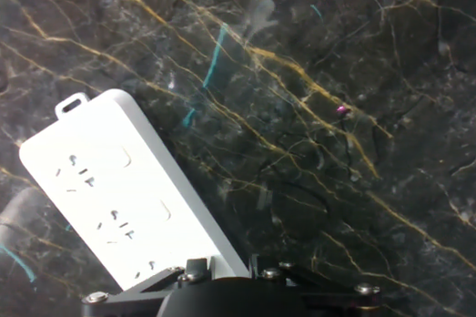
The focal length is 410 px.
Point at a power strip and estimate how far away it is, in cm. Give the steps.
Pixel: (98, 161)
Edge pixels: (81, 237), (181, 170)
Span in the image = sqrt((181 - 81)^2 + (237 - 170)^2) = 120 px
Physical span ≈ 7.7 cm
Distance = focal length * physical span / span in the image = 410 * 7.7 / 120 = 26.3 cm
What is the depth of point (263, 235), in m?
0.287
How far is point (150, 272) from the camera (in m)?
0.269
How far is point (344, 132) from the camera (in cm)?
25.6
